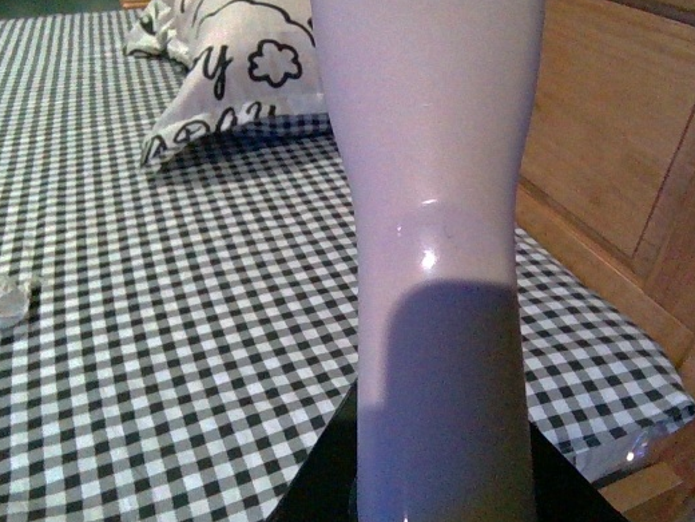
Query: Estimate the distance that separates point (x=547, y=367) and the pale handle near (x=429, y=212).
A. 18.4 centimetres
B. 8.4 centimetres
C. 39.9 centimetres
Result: C
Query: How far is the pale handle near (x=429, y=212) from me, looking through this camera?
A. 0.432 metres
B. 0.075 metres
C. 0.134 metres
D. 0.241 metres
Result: B
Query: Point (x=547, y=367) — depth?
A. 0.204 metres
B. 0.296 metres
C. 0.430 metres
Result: C
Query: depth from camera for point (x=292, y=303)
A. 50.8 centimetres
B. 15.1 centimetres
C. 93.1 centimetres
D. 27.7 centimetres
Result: A
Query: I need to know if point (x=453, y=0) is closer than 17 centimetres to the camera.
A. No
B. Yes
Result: B
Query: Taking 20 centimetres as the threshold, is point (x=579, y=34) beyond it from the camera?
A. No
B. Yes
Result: B
